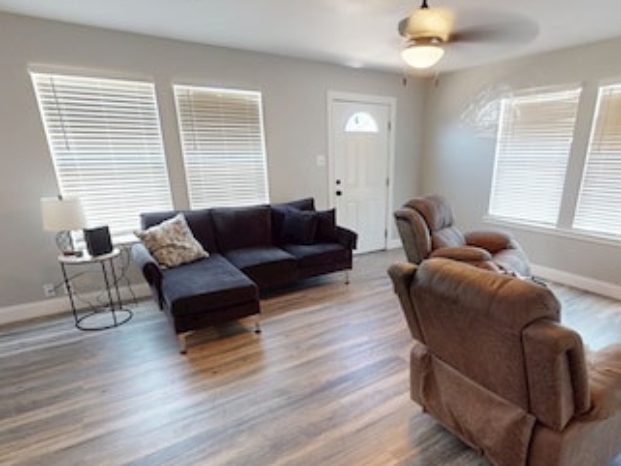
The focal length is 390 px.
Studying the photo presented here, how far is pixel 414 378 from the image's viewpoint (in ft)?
6.24

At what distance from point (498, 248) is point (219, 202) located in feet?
9.59

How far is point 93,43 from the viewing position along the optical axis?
3629 millimetres

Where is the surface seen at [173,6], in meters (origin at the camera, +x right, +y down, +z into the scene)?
(-0.92, -1.57, 3.09)

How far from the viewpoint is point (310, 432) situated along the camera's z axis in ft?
6.34

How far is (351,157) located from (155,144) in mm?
2279

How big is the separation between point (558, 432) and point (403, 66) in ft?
14.8

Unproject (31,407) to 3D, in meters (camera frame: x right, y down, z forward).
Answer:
(-1.56, 1.02, 2.31)

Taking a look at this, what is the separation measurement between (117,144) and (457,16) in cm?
307

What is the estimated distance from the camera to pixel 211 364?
2662 millimetres

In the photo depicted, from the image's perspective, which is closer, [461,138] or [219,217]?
[219,217]

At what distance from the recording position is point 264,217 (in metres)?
4.27

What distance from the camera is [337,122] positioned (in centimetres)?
490

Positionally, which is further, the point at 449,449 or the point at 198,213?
the point at 198,213

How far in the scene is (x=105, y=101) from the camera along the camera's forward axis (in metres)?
3.74

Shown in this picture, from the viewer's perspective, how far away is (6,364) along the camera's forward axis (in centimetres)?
281

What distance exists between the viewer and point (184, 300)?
9.16 feet

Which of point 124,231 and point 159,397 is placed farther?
point 124,231

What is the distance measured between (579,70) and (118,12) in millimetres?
3996

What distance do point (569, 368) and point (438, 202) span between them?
2.70 meters

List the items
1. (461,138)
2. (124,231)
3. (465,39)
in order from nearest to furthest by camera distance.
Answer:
(465,39)
(124,231)
(461,138)

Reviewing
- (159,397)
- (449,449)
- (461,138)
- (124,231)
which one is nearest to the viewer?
(449,449)

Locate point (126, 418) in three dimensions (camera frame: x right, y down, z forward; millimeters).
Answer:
(-984, 1044, 2156)
